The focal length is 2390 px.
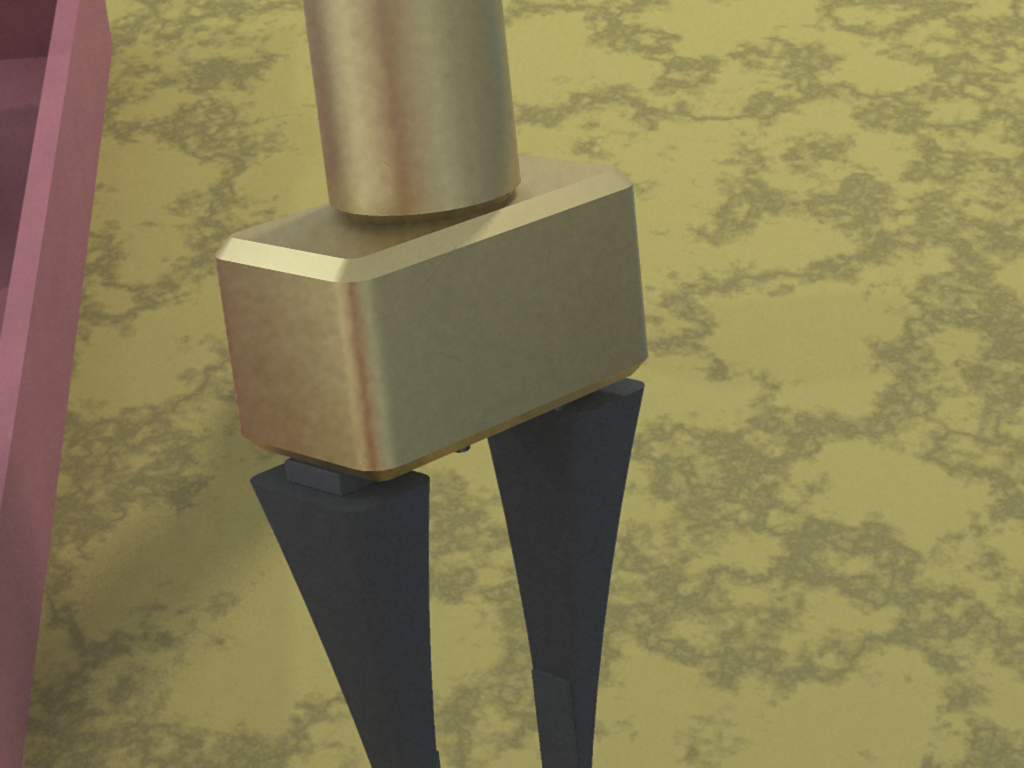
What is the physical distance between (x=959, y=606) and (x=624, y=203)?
0.336 m

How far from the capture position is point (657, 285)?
105.8cm

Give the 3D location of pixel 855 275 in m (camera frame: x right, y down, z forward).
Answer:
(0.152, -0.048, 1.059)

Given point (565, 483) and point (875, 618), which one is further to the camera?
point (875, 618)

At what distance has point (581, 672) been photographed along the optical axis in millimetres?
658

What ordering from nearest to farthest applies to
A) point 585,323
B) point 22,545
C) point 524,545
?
point 585,323
point 524,545
point 22,545

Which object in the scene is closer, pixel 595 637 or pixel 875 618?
pixel 595 637

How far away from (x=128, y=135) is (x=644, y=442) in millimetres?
348

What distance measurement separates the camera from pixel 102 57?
47.27 inches

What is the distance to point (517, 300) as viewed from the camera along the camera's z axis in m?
0.589

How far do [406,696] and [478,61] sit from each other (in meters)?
0.162

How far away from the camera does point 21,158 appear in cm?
115.6

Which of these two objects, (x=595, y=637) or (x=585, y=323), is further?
(x=595, y=637)

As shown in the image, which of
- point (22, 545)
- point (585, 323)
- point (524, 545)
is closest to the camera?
point (585, 323)

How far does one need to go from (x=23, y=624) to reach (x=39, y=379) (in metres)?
0.116

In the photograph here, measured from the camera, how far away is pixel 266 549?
92.8 centimetres

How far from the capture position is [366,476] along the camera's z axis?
57.3cm

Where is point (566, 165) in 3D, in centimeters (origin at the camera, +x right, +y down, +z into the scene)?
(1.4, -5.7, 62.2)

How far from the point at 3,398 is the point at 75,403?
119mm

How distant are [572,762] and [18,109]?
637 millimetres

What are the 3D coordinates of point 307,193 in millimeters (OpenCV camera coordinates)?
(-96, -90, 1128)

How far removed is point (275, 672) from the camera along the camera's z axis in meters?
0.874

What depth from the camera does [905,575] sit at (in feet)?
2.963
